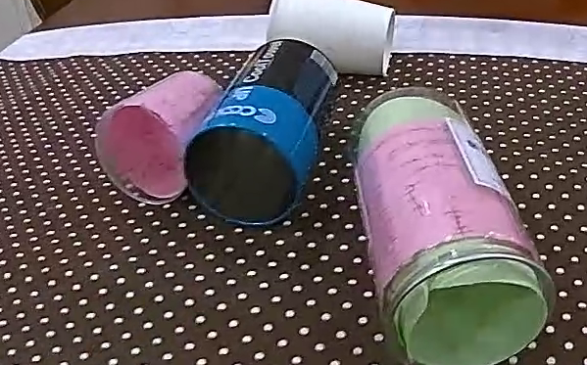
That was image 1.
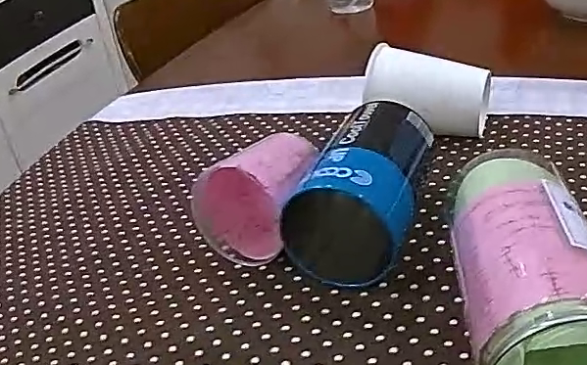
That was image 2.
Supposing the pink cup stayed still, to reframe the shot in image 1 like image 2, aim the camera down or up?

Up.

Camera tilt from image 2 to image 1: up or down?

Down.

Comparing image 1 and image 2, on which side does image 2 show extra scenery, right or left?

Left.

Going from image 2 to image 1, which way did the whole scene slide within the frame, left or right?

Left.

